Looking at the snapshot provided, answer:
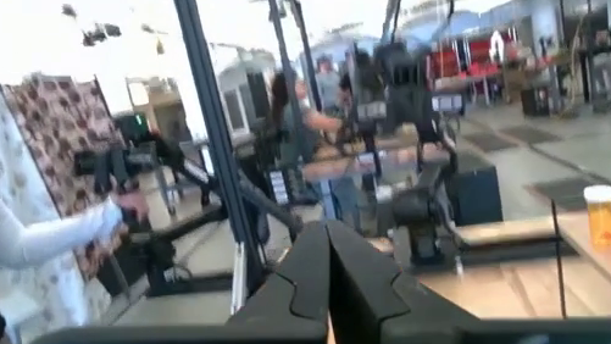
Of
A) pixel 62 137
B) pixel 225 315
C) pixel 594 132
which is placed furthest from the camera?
pixel 594 132

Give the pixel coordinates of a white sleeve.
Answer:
(15, 242)

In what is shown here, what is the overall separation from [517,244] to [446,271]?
0.154 meters

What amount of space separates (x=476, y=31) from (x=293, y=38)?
3.039 m

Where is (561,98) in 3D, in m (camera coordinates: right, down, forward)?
(3.169, -0.914, 4.919)

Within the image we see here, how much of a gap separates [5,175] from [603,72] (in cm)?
602.7

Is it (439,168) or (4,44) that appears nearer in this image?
(439,168)

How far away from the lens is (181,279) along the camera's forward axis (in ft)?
3.064

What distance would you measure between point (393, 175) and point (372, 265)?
1.988 metres

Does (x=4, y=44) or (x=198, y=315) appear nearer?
(x=198, y=315)

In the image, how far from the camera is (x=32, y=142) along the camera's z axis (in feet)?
8.338

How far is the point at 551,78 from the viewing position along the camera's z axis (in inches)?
192.47

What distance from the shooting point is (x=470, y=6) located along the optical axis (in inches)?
182.45

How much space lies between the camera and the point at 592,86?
15.818 feet

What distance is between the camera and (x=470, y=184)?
8.076 ft

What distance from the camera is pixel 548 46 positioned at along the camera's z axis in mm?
4795

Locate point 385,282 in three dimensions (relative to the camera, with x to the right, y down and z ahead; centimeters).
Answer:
(1.4, 1.9, 7.0)

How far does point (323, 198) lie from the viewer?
2.168 meters
